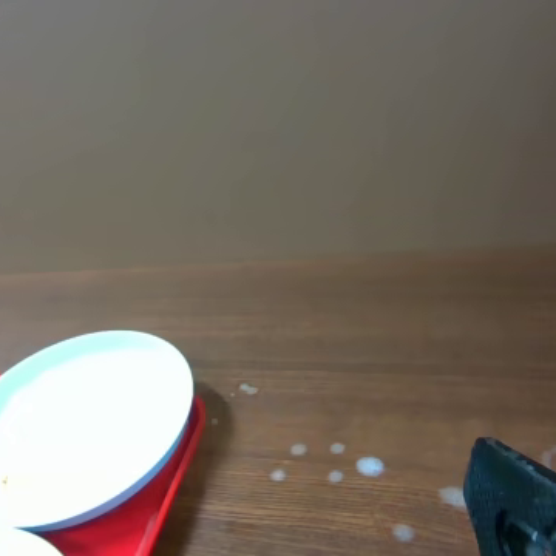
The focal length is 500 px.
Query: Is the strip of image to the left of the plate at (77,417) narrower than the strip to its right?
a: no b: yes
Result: b
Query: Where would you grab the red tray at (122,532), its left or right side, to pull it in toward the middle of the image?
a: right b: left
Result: a
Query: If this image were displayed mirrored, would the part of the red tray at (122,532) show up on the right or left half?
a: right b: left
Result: a
